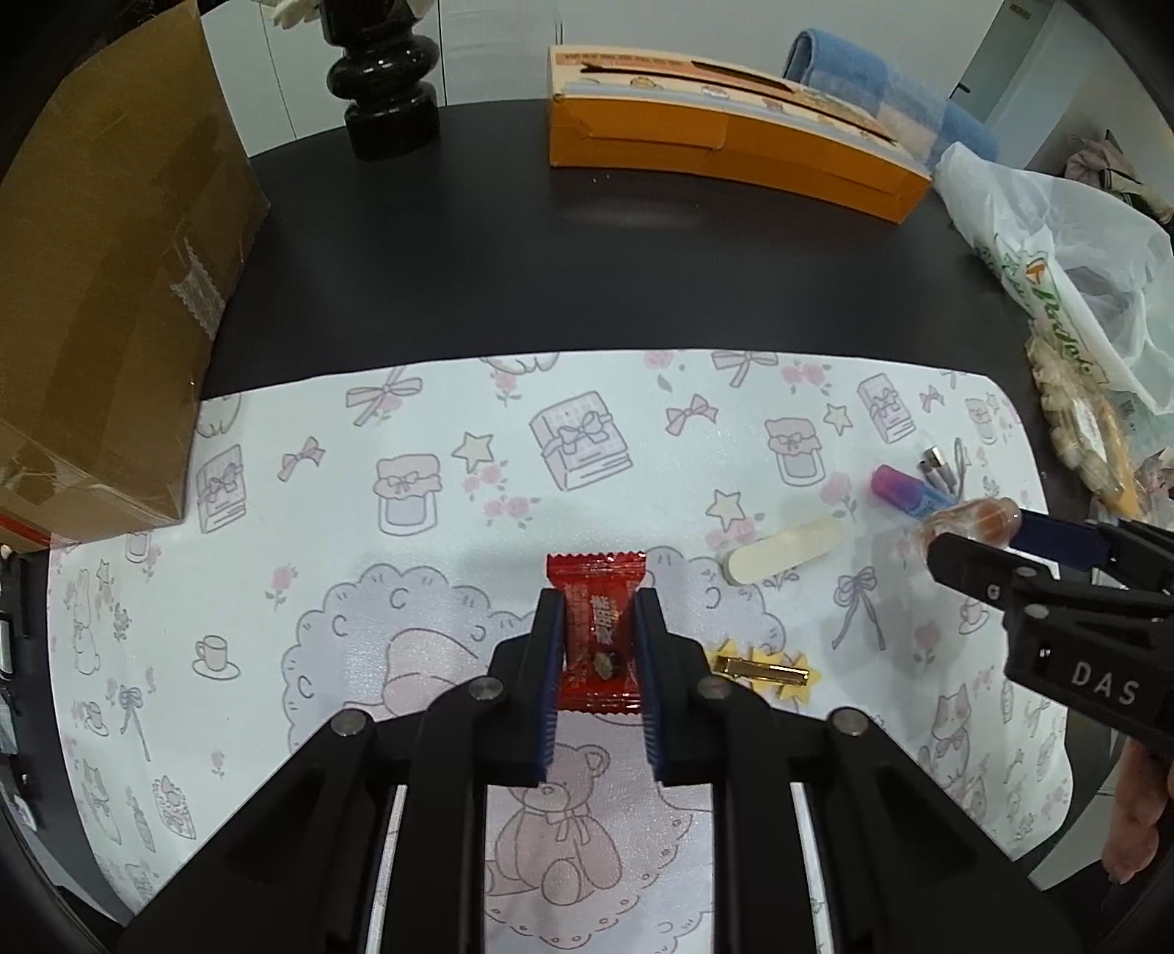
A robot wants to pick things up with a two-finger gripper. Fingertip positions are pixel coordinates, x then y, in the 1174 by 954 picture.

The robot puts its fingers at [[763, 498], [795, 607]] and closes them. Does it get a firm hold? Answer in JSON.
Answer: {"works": true}

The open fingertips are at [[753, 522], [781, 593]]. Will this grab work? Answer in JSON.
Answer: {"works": true}

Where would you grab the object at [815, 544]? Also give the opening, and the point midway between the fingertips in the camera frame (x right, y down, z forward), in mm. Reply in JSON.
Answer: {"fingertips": [[770, 511], [797, 591]], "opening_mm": 39, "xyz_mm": [85, 30, 193]}

